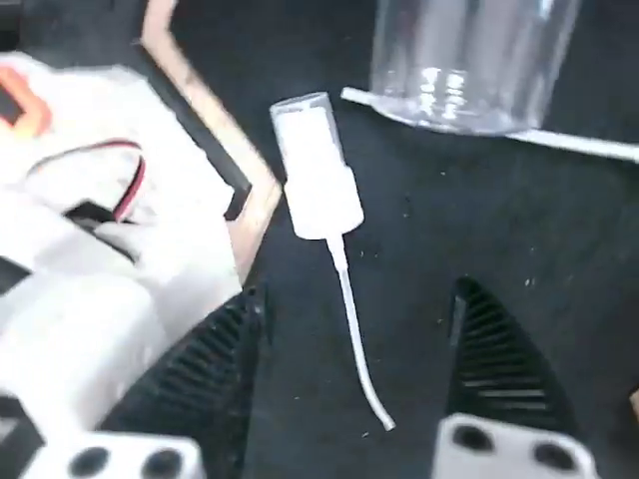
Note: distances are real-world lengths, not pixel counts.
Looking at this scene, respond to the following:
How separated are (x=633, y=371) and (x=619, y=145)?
0.098 m

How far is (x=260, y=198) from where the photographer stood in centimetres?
16.7

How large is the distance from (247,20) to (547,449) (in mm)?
130

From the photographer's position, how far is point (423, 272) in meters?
0.165

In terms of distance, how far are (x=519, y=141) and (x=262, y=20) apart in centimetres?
8.6

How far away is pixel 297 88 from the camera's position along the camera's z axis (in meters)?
0.146

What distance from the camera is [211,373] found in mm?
98

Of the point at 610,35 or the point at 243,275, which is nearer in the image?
the point at 610,35

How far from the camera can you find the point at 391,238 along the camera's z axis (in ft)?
0.527

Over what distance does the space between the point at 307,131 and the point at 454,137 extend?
0.152 ft

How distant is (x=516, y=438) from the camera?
0.248 feet

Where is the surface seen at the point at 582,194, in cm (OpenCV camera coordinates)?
(8.4, -1.3, 14.2)

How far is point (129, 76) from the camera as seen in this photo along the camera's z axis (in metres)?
0.150

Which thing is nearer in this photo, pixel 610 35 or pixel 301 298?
pixel 610 35

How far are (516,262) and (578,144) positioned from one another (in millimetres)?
44

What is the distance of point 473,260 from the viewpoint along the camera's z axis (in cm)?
16.0

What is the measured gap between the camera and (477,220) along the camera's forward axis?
15.2 centimetres

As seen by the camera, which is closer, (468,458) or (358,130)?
(468,458)

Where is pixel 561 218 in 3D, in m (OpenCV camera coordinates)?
(0.080, -0.006, 0.147)

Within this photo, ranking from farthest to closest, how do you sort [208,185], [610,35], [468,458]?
1. [208,185]
2. [610,35]
3. [468,458]

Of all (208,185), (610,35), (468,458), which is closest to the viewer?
(468,458)

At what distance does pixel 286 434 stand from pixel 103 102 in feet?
0.565

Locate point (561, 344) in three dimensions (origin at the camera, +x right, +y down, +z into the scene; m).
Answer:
(0.095, 0.042, 0.175)
